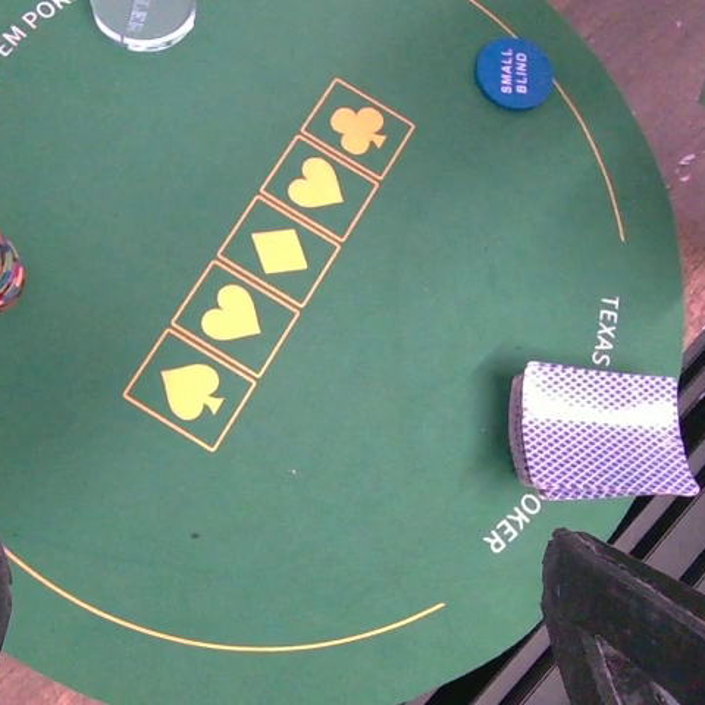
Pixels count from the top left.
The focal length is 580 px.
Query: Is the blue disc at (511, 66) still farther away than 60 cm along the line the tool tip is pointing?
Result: no
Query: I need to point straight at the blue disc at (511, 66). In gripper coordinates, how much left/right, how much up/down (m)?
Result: right 0.147 m, up 0.086 m
